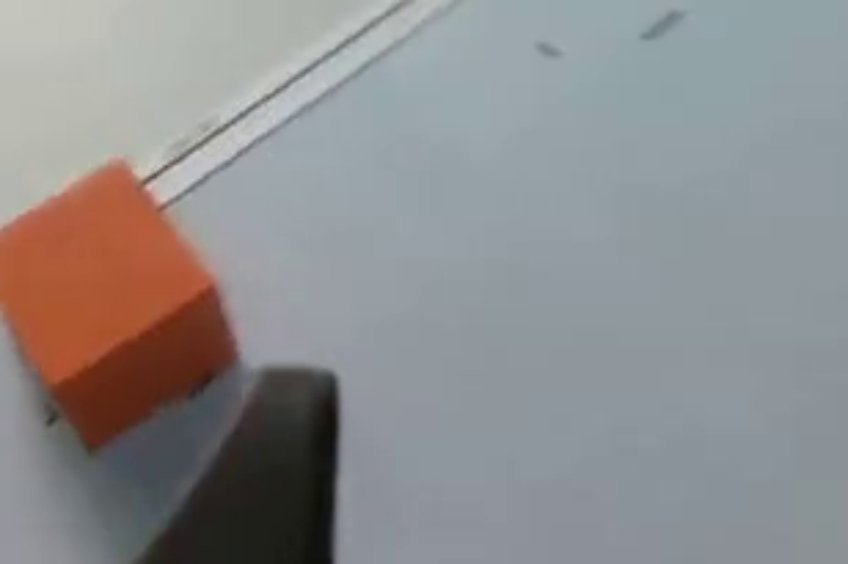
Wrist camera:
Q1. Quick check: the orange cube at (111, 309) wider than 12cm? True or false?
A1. False.

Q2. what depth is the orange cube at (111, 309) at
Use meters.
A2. Roughly 0.440m.

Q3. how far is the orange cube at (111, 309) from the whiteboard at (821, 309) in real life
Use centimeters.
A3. 20.7cm or so.

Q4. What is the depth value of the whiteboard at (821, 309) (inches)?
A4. Somewhere near 19.5in.

